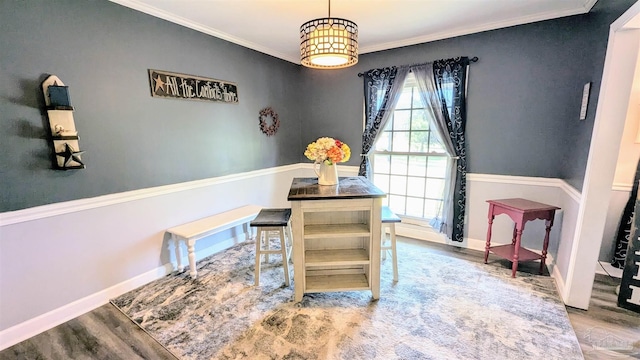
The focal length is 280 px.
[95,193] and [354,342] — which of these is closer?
[354,342]

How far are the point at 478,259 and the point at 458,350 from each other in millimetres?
1530

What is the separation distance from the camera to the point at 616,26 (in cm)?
187

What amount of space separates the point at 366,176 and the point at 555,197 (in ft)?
6.76

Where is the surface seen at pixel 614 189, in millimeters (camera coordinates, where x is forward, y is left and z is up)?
(2650, -2817, -91)

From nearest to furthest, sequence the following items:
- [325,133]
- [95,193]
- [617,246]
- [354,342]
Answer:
[354,342]
[95,193]
[617,246]
[325,133]

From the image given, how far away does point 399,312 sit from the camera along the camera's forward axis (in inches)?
85.9

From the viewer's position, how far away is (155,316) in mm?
2172

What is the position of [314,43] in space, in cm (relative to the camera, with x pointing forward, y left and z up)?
(179, 4, 88)

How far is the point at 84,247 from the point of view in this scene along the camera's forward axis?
2221mm

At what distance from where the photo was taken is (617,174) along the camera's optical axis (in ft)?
8.63

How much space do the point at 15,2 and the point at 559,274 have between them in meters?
4.67

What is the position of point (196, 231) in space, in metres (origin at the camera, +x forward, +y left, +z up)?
(2.71, 1.21, -0.50)

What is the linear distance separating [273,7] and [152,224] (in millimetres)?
2300

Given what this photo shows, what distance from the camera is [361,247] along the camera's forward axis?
249cm

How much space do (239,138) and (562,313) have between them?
3.52m

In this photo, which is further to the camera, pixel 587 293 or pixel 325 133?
pixel 325 133

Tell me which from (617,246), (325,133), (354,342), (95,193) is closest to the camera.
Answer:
(354,342)

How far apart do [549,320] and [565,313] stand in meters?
0.20

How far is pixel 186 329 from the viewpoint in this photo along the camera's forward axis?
204cm

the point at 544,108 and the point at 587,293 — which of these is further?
the point at 544,108

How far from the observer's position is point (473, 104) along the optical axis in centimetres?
313

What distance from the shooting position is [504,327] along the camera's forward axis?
2.00 meters
